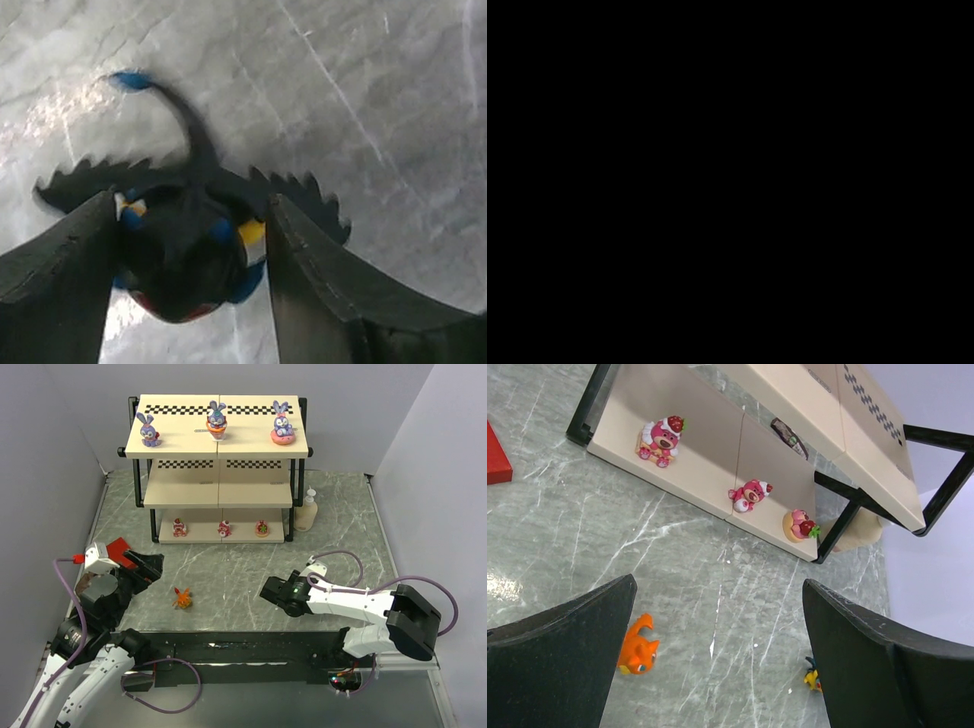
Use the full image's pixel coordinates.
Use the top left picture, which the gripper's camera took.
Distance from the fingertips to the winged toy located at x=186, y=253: 0.5 inches.
